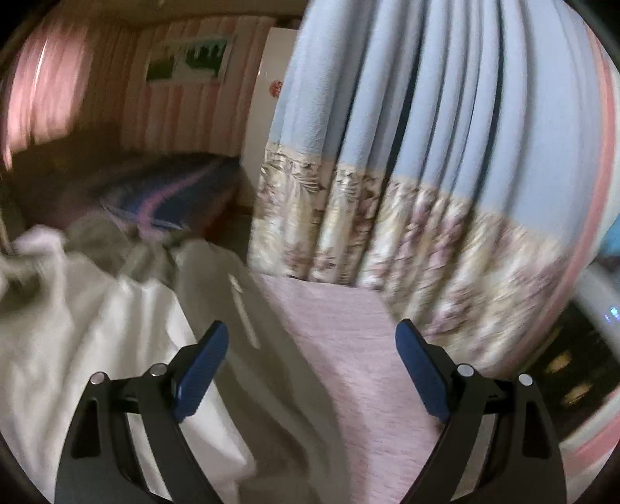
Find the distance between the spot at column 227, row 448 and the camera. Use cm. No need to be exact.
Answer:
Looks like 12 cm.
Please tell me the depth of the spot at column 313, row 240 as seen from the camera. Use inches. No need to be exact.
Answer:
Roughly 18 in from the viewpoint.
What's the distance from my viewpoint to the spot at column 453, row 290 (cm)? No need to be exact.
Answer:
It's about 44 cm away.
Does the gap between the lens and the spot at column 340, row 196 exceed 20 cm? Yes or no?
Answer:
yes
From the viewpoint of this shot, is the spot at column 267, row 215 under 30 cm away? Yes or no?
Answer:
no
